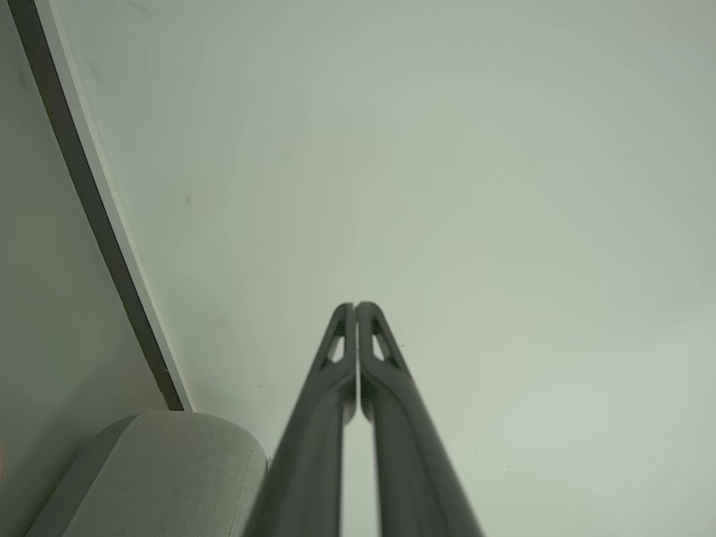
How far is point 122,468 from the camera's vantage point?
1.771 feet

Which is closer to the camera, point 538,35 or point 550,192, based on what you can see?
point 538,35

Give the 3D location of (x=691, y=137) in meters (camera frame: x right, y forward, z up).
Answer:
(0.522, 0.569, 0.206)

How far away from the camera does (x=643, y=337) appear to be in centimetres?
77.1

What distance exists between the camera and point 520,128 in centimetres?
57.4

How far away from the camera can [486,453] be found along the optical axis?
3.271ft

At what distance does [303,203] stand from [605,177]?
505 millimetres

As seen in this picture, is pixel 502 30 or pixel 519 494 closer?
pixel 502 30

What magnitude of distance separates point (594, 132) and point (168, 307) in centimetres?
85.2

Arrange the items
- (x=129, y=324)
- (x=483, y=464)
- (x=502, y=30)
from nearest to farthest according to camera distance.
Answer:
1. (x=502, y=30)
2. (x=129, y=324)
3. (x=483, y=464)

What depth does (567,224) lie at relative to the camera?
0.650 metres

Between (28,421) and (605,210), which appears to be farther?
(605,210)

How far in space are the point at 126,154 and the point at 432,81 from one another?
1.668ft

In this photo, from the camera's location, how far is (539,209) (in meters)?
0.639

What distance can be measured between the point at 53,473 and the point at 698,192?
1185 millimetres

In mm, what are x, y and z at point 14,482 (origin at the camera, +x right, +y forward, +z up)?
(-510, 487, -317)

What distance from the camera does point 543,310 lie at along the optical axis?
0.747 m

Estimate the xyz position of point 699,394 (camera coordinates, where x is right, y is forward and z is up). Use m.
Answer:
(0.832, 0.859, -0.308)

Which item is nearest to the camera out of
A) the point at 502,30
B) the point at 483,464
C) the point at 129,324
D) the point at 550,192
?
the point at 502,30

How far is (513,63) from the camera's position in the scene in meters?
0.530

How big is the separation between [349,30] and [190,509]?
28.37 inches

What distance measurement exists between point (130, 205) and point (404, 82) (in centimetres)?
51.7

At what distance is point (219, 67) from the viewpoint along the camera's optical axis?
0.537m
